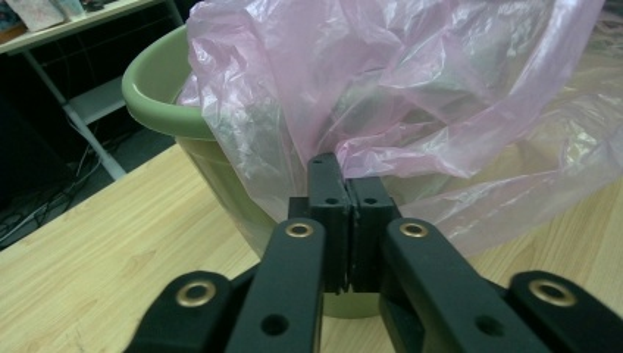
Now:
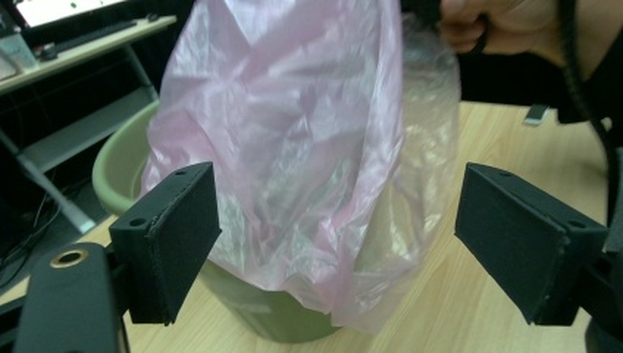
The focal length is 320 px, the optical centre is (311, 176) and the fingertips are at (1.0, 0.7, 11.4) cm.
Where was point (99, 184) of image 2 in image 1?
[131, 92]
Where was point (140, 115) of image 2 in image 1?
[177, 31]
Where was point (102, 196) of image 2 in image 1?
[135, 105]
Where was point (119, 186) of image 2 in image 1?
[157, 95]
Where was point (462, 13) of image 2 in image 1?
out of view
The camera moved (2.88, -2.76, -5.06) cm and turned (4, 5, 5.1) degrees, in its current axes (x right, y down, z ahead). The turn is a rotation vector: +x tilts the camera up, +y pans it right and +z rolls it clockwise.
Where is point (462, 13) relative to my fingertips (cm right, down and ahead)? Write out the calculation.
Match in image 1: out of view, so can't triangulate
Estimated depth ≈ 25.6 cm
Right of the camera ≈ 12.2 cm
Down from the camera ≈ -13.2 cm
Offset = (right, down, depth) − fingertips = (12.2, -13.2, 25.6) − (1.0, 0.7, 11.4) = (11.2, -13.9, 14.2) cm
Between the fingers? no
